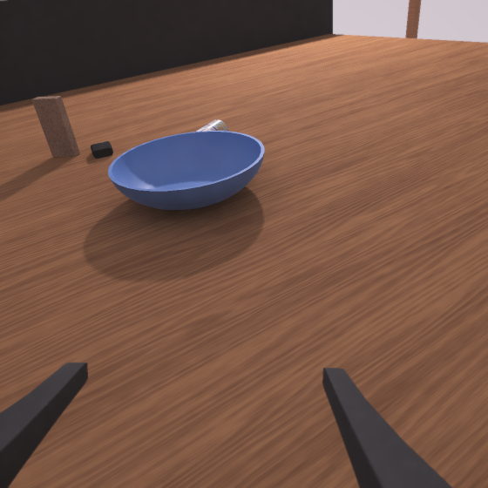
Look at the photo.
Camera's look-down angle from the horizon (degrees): 33°
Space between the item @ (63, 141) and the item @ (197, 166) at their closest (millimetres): 136mm
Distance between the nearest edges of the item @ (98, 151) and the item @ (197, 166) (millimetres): 99mm
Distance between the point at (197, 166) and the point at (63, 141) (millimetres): 189mm
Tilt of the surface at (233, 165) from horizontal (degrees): 36°
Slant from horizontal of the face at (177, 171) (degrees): 27°
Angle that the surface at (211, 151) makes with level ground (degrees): 49°
